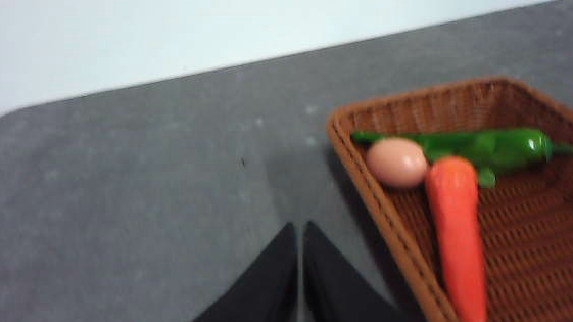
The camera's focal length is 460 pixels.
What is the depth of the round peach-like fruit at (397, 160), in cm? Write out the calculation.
Real size: about 4.4 cm
Edge pixels: (397, 137), (397, 187)
Size in pixels = 187 - 137 = 50 px
Distance from the camera = focal length * real size / size in pixels = 460 * 4.4 / 50 = 40.5 cm
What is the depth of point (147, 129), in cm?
62.1
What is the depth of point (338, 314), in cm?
7.8
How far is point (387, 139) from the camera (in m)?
0.427
